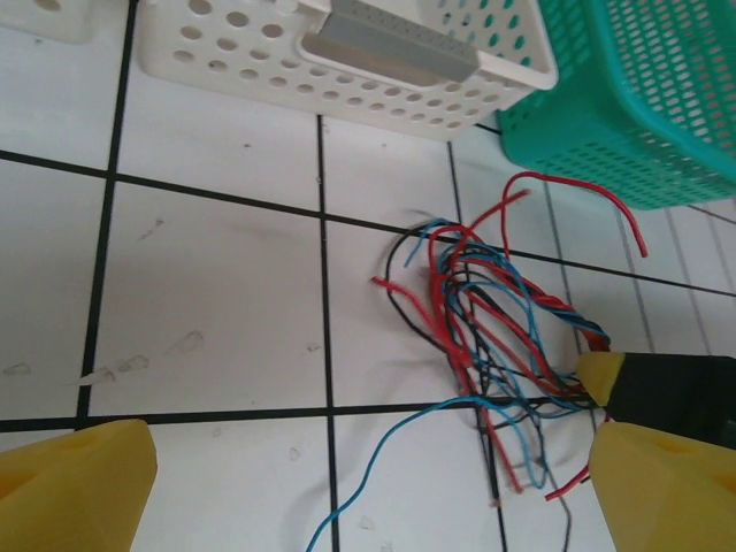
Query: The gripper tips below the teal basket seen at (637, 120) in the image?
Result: Yes.
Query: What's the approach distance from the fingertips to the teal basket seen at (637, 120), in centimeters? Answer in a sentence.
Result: The along-axis distance from the fingertips to the teal basket seen at (637, 120) works out to 18.6 centimeters.
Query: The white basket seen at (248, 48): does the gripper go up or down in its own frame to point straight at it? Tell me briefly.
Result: It's up.
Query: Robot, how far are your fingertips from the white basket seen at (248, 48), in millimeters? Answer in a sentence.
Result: The gap from the gripper tips to the white basket seen at (248, 48) is around 178 millimeters.
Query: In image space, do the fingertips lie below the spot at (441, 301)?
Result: Yes.
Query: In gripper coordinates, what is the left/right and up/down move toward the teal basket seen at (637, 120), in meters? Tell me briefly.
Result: Move the gripper 0.143 meters right and 0.041 meters up.
